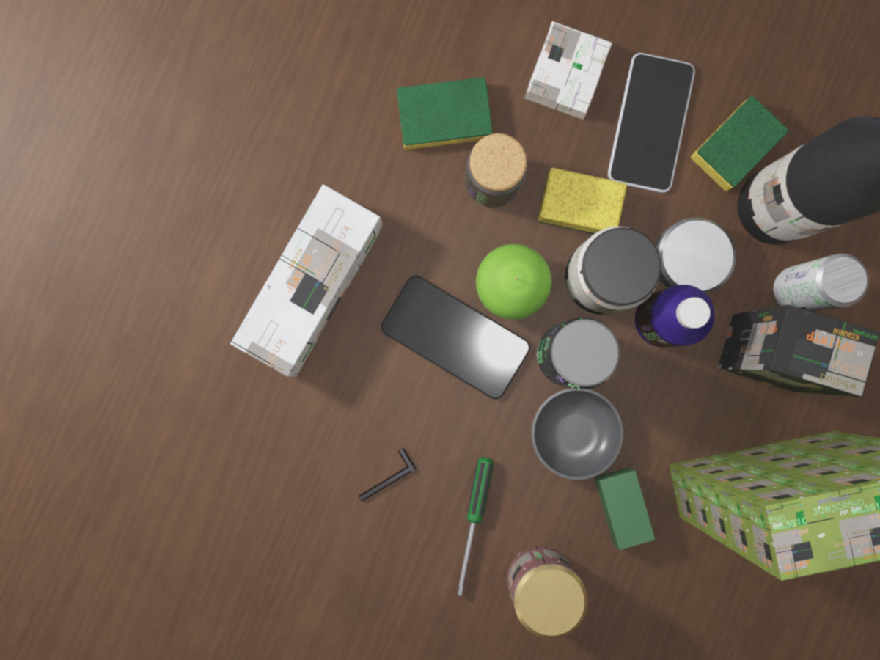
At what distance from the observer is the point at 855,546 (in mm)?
778

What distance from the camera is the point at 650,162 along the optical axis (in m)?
1.11

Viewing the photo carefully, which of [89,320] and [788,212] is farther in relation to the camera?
[89,320]

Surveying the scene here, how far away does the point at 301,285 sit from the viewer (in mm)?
1044

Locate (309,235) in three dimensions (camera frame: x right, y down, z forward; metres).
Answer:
(-0.139, -0.100, 1.046)

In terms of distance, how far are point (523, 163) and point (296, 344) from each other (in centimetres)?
30.2

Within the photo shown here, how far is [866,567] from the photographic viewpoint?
1.10 meters

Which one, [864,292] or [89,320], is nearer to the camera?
[864,292]

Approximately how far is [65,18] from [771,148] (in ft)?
2.64

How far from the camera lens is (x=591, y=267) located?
98.9cm

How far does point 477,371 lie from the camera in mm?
1101

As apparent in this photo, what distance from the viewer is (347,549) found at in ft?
3.62

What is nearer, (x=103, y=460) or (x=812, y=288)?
(x=812, y=288)

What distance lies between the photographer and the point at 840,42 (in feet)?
3.69

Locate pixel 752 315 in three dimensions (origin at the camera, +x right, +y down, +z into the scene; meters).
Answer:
(0.328, -0.015, 1.037)

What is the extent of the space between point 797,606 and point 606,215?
486mm

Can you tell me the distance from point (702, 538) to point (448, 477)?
29.2 cm
